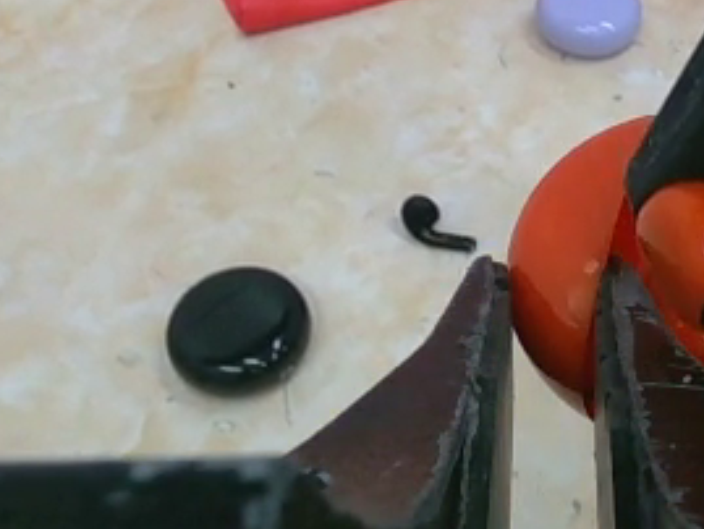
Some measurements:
Between the charging case located at (239, 328) and the lavender disc located at (590, 11), the greater distance from the camera belongs to the lavender disc.
The range from the camera to the surface at (469, 255) is 39.7 cm.
From the lens, the red disc located at (563, 244) is about 14.0 cm away.
When the surface at (608, 223) and the surface at (647, 383) are compared by distance to the camera, the closer is the surface at (647, 383).
In camera coordinates, the surface at (388, 328) has a depth of 38.2 cm.
